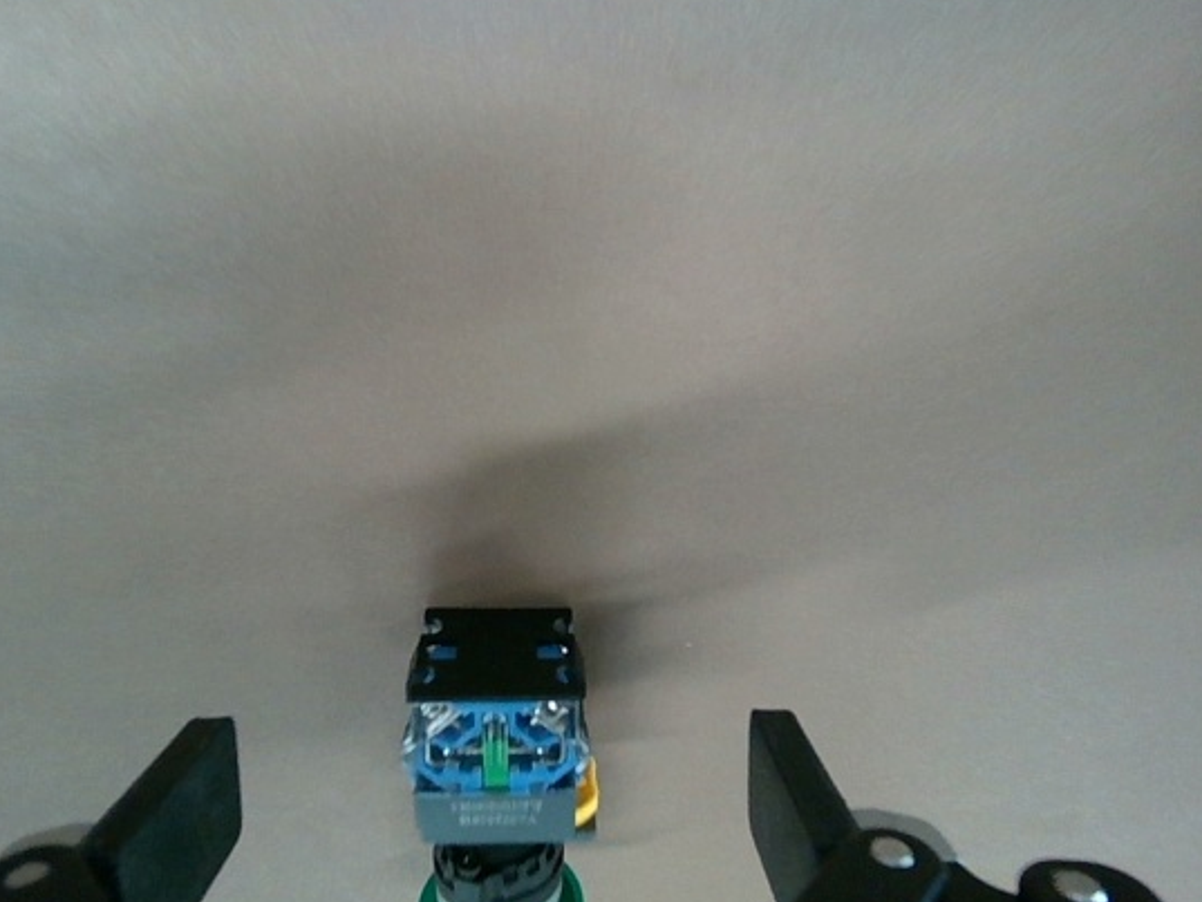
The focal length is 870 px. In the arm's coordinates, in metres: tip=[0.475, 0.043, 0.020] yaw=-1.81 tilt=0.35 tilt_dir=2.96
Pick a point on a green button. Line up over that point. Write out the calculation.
Green button: at (495, 755)
Where the gripper would land: (499, 714)
Error right in the picture: about -0.001 m
Error up in the picture: about -0.009 m
Picture right, in the arm's axes = (cos(yaw), sin(yaw)) = (cos(-1.81), sin(-1.81)) = (-0.237, -0.972)
Picture up, in the arm's axes = (-sin(yaw), cos(yaw)) = (0.972, -0.237)
Move = error right * picture right + error up * picture up = -0.001 * (-0.237, -0.972) + (-0.009) * (0.972, -0.237) = (-0.009, 0.003) m
Target = tip + move = (0.475, 0.043) + (-0.009, 0.003) = (0.466, 0.046) m
Length of the move = sqrt((-0.009)^2 + 0.003^2) = 0.009 m
Lined up before moving (within 0.02 m)? 0.009 < 0.02, so yes
